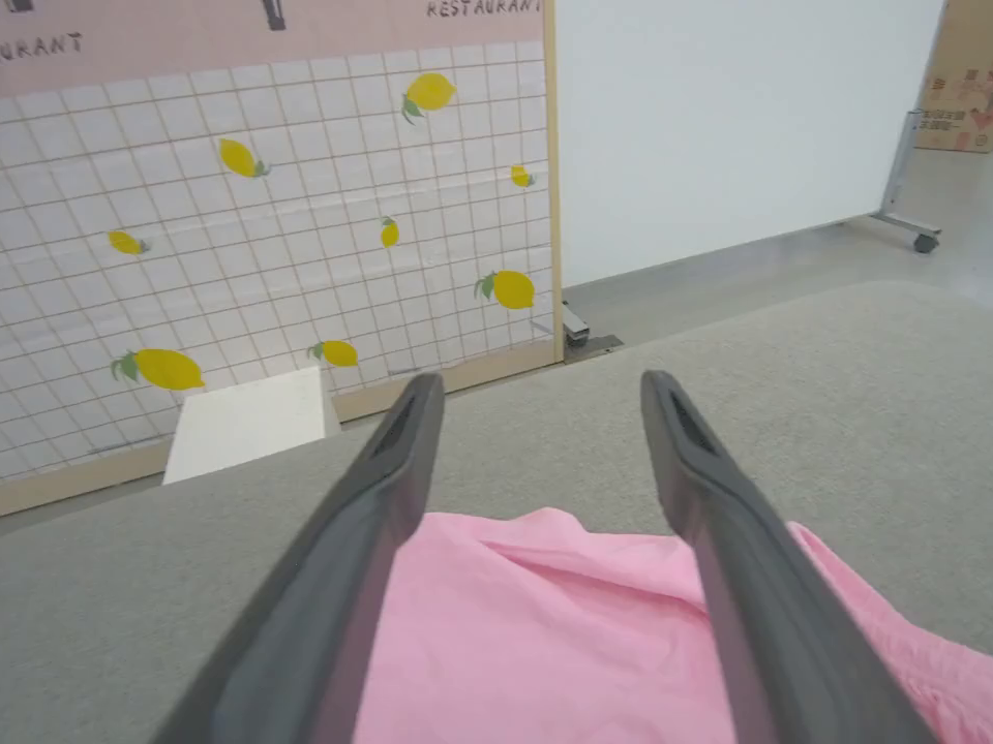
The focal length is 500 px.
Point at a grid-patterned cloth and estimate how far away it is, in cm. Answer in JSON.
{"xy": [268, 275], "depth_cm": 77.8}
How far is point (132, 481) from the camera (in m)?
0.86
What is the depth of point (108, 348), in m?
0.74
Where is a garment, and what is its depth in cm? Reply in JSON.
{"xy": [544, 647], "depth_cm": 25.3}
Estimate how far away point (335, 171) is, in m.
0.74
